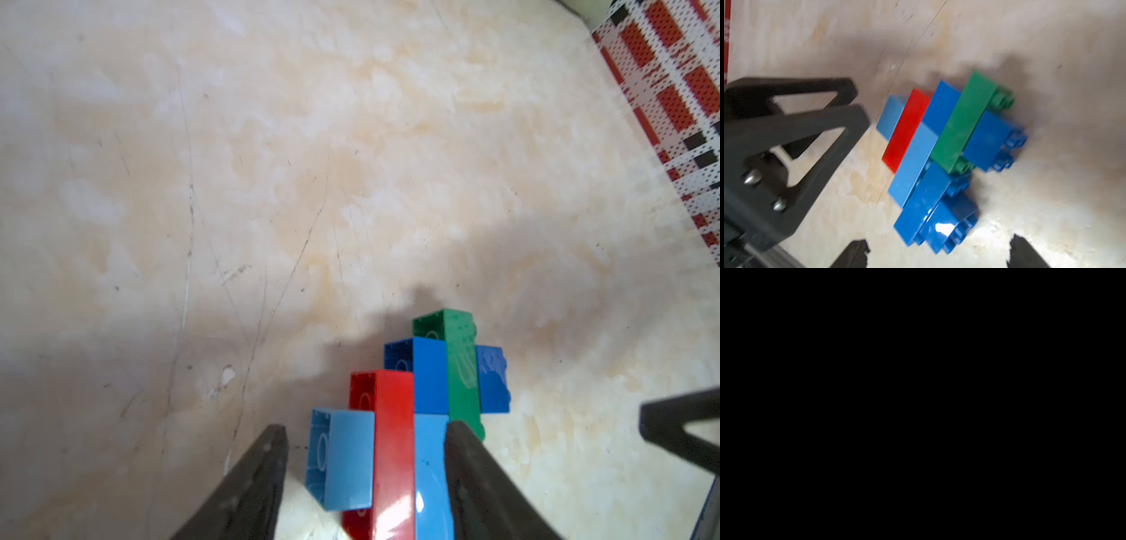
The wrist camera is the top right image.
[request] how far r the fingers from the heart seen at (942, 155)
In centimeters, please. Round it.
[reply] 8 cm.
